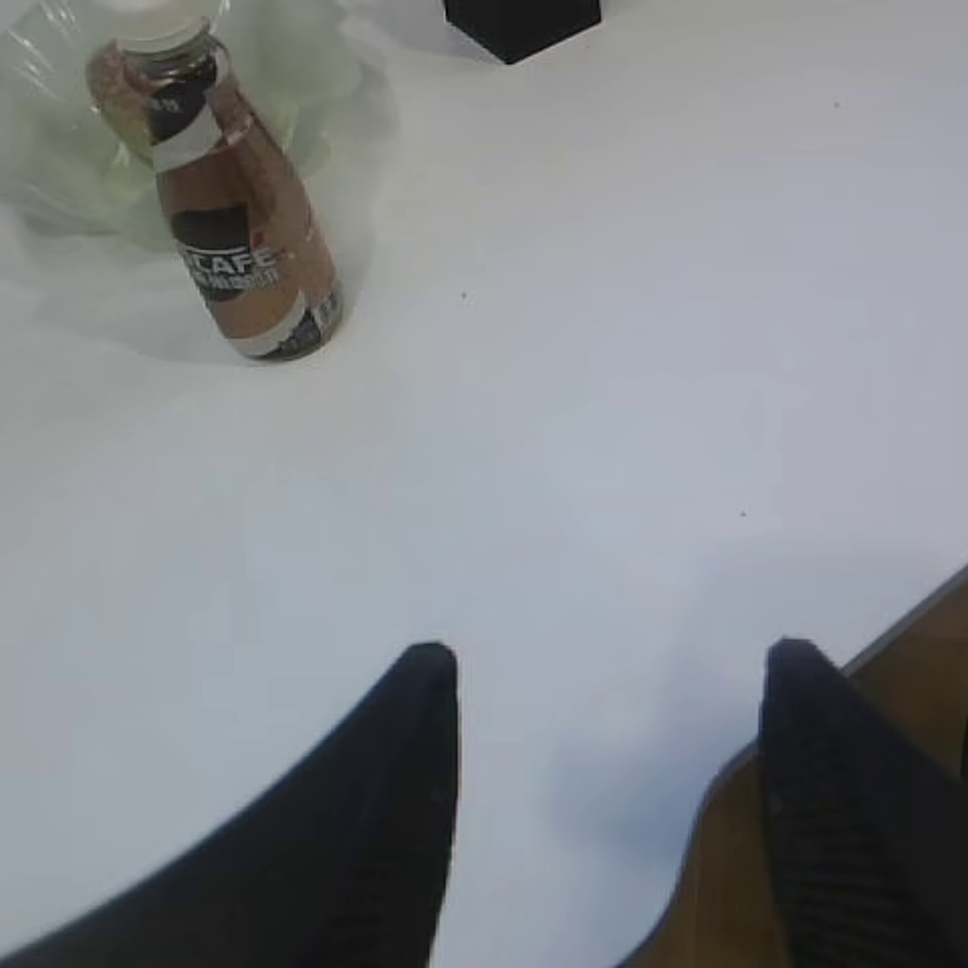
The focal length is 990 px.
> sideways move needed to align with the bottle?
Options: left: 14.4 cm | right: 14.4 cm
left: 14.4 cm
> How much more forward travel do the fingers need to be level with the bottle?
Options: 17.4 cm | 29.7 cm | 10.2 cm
29.7 cm
